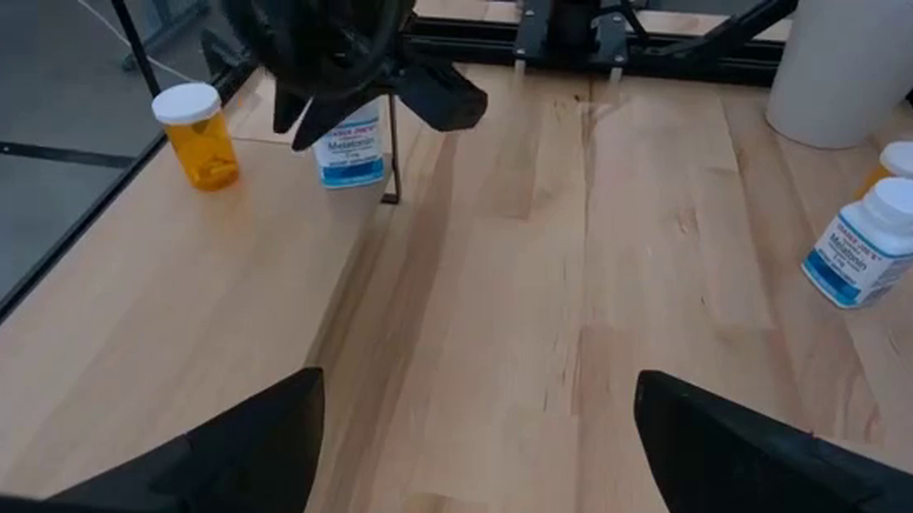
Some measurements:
Q: Which direction, right or left, do you sweep the white bottle at [873, 242] to get it farther from the gripper, as the camera sees it?
A: right
B: left
A: A
Q: If the robot's leftward approach in the camera view was meant to end in line with the white bottle at [873, 242], which error did it make, overshot or stopped short?
A: stopped short
B: overshot
A: B
